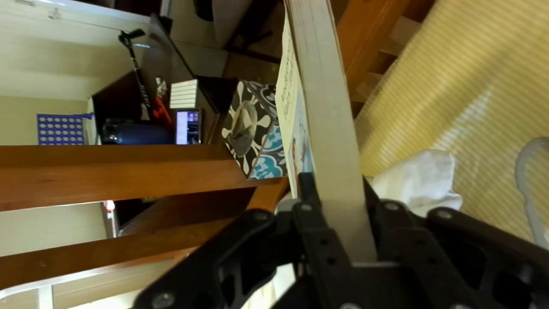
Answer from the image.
[INFO] distant one of the surface at (369, 159), the surface at (113, 243): surface at (113, 243)
[INFO] distant one of the surface at (106, 264), the surface at (142, 207): surface at (142, 207)
[INFO] distant one of the surface at (487, 130), the surface at (227, 64): surface at (227, 64)
[INFO] the surface at (78, 255) z distance from camera (mm): 619
[INFO] real distance the surface at (106, 264) to the surface at (369, 159) (mm): 554
[INFO] the surface at (113, 243)–the surface at (78, 255) distance (mm): 66
[INFO] the surface at (142, 207) / the surface at (227, 64) distance (mm): 1288
